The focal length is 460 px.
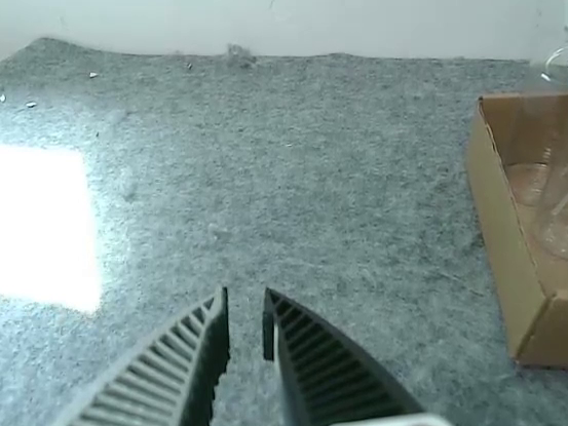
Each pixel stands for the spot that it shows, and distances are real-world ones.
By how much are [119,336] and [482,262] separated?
205mm

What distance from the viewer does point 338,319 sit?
0.244 m

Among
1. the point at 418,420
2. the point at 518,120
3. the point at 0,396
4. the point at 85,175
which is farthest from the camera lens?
the point at 85,175

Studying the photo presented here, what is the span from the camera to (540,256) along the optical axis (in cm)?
26.2

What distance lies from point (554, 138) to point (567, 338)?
14.2 centimetres

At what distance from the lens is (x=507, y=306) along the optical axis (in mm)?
227

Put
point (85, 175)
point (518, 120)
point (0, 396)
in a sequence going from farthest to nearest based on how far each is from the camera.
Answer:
1. point (85, 175)
2. point (518, 120)
3. point (0, 396)

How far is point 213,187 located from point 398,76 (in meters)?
0.204

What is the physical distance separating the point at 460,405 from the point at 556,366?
0.049 meters

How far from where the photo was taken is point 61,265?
0.969 ft

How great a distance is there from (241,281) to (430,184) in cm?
14.3

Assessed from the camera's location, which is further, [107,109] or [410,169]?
[107,109]

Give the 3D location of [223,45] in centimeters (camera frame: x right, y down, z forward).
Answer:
(-6.3, -17.5, 48.7)

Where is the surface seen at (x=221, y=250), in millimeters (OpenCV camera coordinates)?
(-39, 24, 289)

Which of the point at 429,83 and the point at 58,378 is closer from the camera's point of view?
the point at 58,378

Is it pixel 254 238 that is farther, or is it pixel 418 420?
pixel 254 238

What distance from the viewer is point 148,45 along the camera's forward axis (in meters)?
0.511

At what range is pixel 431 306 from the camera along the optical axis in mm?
244

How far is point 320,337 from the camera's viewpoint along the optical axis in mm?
103

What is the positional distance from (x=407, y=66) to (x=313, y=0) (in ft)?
0.347

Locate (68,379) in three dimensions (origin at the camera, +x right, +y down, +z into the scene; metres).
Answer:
(-0.111, 0.086, 0.236)

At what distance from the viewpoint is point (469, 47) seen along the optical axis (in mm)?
429

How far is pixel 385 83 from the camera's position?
414mm
